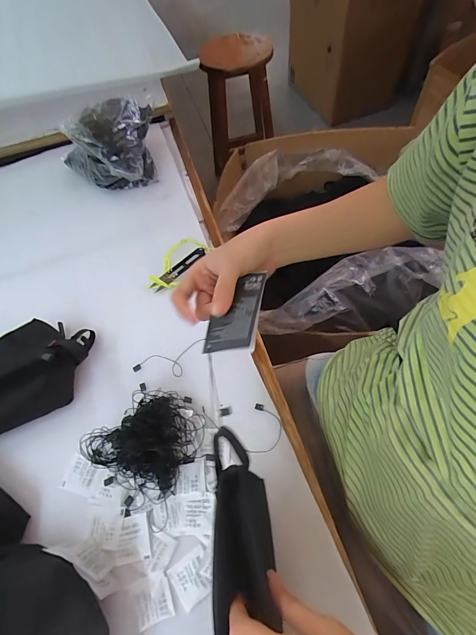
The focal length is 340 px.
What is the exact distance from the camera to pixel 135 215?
0.617m

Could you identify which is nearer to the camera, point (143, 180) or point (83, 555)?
point (83, 555)

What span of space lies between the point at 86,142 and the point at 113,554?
60.0cm

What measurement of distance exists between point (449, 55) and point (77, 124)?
1.213 m

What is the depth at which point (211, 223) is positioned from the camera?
23.23 inches

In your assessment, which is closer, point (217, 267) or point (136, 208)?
point (217, 267)

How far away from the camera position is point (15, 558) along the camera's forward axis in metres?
0.319

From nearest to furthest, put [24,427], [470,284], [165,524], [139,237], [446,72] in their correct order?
[470,284] → [165,524] → [24,427] → [139,237] → [446,72]

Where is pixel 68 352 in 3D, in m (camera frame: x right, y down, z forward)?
(-0.210, 0.044, 0.423)

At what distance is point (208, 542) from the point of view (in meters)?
0.348

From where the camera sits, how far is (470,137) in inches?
9.38

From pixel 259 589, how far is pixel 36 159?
815 mm

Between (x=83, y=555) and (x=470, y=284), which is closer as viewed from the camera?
(x=470, y=284)

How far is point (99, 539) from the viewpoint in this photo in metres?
0.361

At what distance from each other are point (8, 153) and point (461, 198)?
81.1 cm

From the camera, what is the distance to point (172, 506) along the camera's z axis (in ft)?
1.206

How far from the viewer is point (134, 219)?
2.023 ft

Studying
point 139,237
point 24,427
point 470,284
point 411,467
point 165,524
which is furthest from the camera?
point 139,237

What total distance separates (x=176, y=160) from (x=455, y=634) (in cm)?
78.4

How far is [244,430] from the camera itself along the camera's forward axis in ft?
1.345

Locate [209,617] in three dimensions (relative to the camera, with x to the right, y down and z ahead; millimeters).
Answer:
(-27, 283, 321)

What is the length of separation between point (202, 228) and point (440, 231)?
14.66 inches

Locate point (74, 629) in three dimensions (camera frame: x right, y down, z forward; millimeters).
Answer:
(-142, 271, 296)
